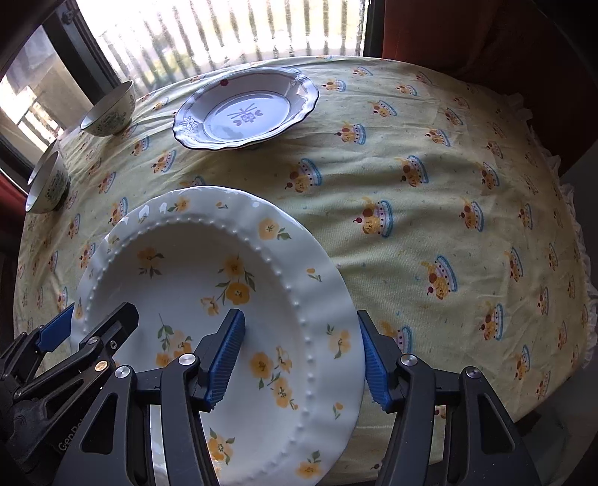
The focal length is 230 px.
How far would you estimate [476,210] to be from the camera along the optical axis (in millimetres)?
192

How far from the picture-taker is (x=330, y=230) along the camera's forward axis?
199 millimetres

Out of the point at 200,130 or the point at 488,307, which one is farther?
the point at 200,130

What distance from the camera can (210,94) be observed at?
24.6cm

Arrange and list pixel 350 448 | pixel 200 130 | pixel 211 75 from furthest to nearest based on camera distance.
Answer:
pixel 211 75 → pixel 200 130 → pixel 350 448

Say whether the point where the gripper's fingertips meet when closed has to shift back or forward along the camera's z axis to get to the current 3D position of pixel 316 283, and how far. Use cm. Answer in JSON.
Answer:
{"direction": "back", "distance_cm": 2.8}

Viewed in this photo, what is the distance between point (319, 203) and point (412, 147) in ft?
0.451

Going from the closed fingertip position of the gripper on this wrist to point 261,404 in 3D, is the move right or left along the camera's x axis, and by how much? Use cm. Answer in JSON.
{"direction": "left", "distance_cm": 2.1}

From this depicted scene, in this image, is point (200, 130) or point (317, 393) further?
point (200, 130)

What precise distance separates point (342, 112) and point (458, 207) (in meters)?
0.179

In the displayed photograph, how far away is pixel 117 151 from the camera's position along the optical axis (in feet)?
0.872

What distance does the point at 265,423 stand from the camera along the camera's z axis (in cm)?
10.3

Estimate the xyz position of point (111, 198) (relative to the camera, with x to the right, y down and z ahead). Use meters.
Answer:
(-0.257, -0.081, 0.235)

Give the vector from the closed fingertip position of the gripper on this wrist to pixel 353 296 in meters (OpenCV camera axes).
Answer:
(0.044, -0.004, 0.052)

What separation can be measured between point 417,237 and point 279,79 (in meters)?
0.265

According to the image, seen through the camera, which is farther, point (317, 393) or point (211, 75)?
point (211, 75)

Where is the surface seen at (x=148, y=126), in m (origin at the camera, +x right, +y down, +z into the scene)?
(-0.245, -0.214, 0.276)

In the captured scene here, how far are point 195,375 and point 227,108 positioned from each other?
30.9 cm

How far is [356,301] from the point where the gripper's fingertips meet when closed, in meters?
0.069

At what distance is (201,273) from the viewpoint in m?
0.132

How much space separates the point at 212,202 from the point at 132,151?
0.277 meters

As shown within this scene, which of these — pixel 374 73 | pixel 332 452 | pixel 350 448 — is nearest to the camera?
pixel 332 452

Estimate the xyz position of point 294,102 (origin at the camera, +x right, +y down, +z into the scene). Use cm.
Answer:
(-0.3, -18.8, 23.5)

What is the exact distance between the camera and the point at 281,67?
29.1 centimetres

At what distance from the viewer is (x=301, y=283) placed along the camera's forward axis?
0.101 m

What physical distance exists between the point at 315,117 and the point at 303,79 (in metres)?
0.058

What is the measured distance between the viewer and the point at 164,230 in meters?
0.125
